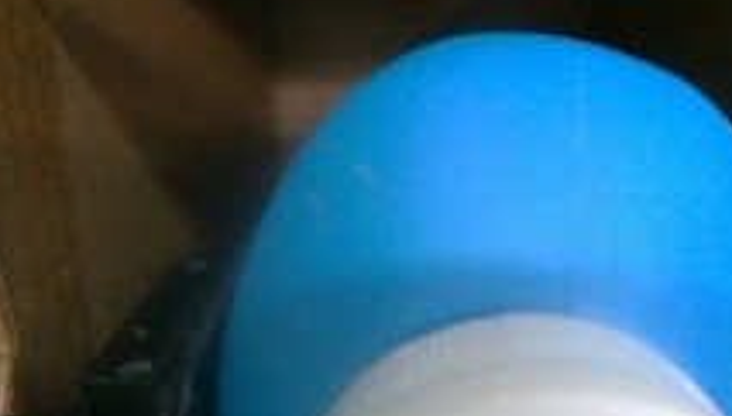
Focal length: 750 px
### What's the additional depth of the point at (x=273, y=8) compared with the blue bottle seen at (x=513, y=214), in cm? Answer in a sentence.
The depth offset of the point at (x=273, y=8) relative to the blue bottle seen at (x=513, y=214) is 16.8 centimetres.

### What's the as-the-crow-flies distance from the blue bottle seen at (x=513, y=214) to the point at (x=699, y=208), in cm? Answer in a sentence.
The blue bottle seen at (x=513, y=214) and the point at (x=699, y=208) are 1.9 centimetres apart.

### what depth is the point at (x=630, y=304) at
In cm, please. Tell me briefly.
The point at (x=630, y=304) is at a depth of 6.8 centimetres.

